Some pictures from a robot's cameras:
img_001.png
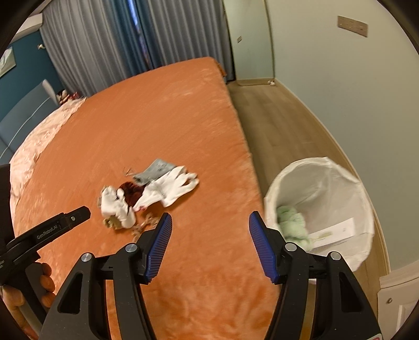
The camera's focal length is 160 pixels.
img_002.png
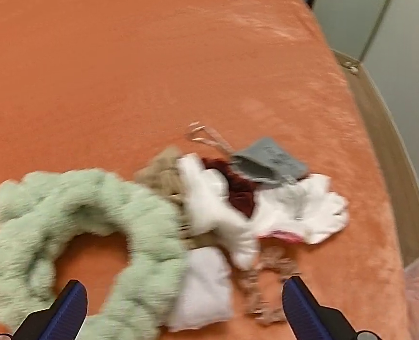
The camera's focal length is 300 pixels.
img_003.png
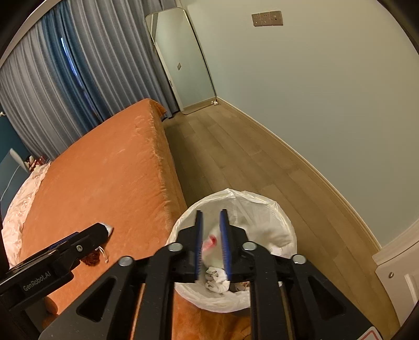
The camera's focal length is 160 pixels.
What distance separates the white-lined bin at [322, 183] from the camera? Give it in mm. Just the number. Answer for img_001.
331
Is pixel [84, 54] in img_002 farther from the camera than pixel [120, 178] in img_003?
no
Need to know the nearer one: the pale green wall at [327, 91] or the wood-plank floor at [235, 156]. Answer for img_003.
pale green wall
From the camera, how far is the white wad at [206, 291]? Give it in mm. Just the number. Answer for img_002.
207
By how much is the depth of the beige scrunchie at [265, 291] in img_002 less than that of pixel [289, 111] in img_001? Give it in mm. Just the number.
1031
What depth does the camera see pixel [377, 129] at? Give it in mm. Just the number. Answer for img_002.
1479
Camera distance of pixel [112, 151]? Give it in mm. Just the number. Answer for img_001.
501
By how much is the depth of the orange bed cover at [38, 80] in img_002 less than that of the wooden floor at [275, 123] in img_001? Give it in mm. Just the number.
838
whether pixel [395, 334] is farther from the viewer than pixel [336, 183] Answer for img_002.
no
